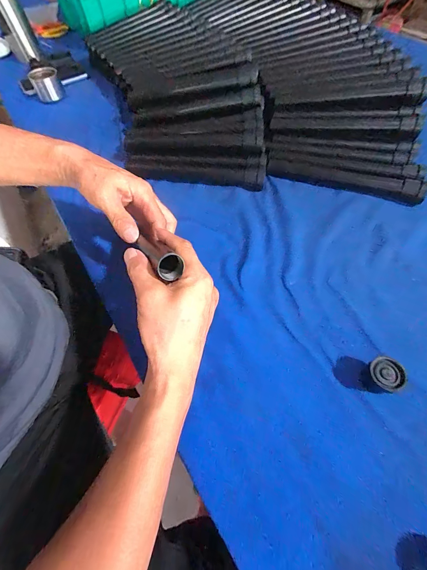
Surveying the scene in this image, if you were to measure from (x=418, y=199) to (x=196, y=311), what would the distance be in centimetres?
40.3

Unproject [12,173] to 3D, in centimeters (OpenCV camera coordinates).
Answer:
(-24.5, -13.6, 33.4)

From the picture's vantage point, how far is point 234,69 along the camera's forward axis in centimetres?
52.3

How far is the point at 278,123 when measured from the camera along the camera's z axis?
0.50 meters

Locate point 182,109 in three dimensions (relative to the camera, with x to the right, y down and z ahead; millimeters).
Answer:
(-60, -333, 520)

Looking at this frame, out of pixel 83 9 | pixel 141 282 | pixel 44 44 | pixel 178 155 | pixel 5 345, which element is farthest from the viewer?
pixel 44 44

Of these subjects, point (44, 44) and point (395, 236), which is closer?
point (395, 236)

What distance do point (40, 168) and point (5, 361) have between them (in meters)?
0.23

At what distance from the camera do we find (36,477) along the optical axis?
0.32m

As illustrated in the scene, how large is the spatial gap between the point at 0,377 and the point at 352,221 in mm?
484

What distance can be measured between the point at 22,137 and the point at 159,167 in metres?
0.22

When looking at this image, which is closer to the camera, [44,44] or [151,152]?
[151,152]

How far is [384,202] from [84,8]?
847 millimetres

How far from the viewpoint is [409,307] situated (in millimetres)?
364

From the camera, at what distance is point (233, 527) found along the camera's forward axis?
0.820ft

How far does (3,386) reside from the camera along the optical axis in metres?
0.27

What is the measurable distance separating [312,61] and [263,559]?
2.526 ft

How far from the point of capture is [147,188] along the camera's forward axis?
1.070ft

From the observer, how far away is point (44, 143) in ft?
1.05

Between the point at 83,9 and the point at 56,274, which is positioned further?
the point at 83,9

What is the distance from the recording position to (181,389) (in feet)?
0.73

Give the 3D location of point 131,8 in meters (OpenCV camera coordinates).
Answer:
(-0.224, -0.751, 0.744)

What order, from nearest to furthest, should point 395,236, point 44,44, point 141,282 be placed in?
point 141,282 → point 395,236 → point 44,44
